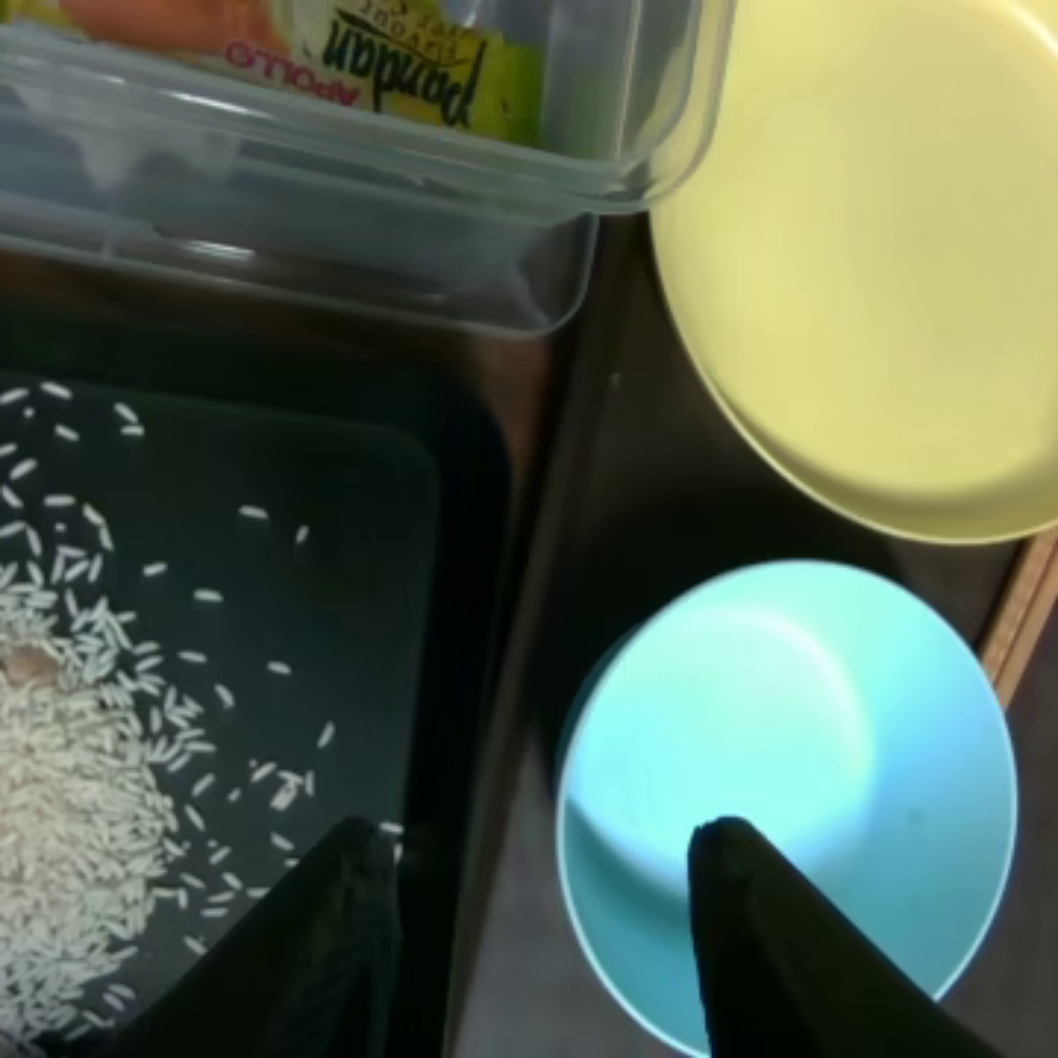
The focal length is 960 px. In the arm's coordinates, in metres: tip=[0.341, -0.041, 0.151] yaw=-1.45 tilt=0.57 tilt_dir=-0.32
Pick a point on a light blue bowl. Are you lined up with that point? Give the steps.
Light blue bowl: at (786, 706)
Going straight down, the gripper lands at: (371, 691)
Offset right in the image ≈ 0.117 m
Offset up in the image ≈ -0.006 m
Image right, in the arm's axes = (cos(yaw), sin(yaw)) = (cos(-1.45), sin(-1.45)) = (0.121, -0.993)
Image up, in the arm's axes = (-sin(yaw), cos(yaw)) = (0.993, 0.121)
Move = offset right · image right + offset up · image up = 0.117 · (0.121, -0.993) + (-0.006) · (0.993, 0.121) = (0.008, -0.117) m
New position = tip + move = (0.341, -0.041) + (0.008, -0.117) = (0.349, -0.158) m
Length of the move = √(0.008² + (-0.117)²) = 0.117 m
Lined up (within 0.02 m)? 0.117 ≥ 0.02, so no
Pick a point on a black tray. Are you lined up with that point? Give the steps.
Black tray: at (342, 442)
Going straight down, the gripper lands at: (371, 691)
Offset right in the image ≈ -0.008 m
Offset up in the image ≈ 0.064 m
Image right, in the arm's axes = (cos(yaw), sin(yaw)) = (cos(-1.45), sin(-1.45)) = (0.121, -0.993)
Image up, in the arm's axes = (-sin(yaw), cos(yaw)) = (0.993, 0.121)
Move = offset right · image right + offset up · image up = -0.008 · (0.121, -0.993) + 0.064 · (0.993, 0.121) = (0.063, 0.016) m
New position = tip + move = (0.341, -0.041) + (0.063, 0.016) = (0.404, -0.025) m
Length of the move = √(0.063² + 0.016²) = 0.065 m
Lined up (within 0.02 m)? 0.065 ≥ 0.02, so no
